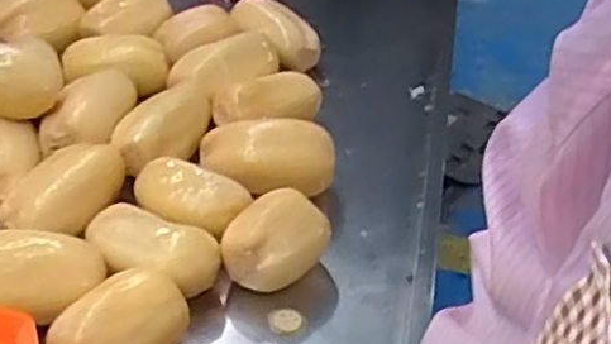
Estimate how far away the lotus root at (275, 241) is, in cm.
74.1
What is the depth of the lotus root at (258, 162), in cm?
84.0
